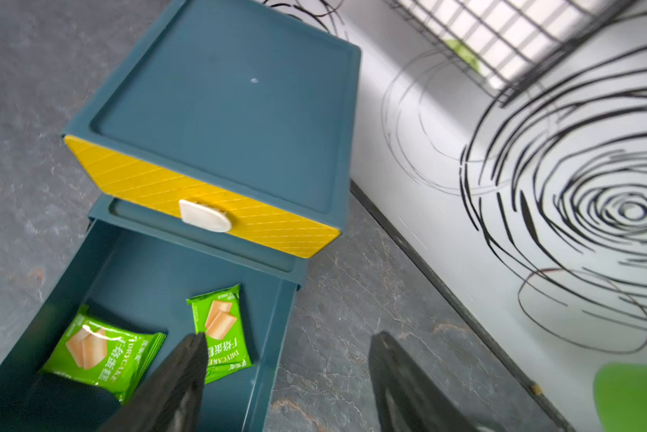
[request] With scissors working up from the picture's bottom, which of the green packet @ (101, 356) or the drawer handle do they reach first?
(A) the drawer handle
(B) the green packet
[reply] (B) the green packet
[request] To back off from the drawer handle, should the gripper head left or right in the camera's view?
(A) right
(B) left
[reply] (A) right
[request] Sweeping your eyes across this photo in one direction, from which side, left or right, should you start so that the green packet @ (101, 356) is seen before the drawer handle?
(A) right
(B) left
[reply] (B) left
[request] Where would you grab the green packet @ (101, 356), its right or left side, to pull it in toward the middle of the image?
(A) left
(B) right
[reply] (B) right
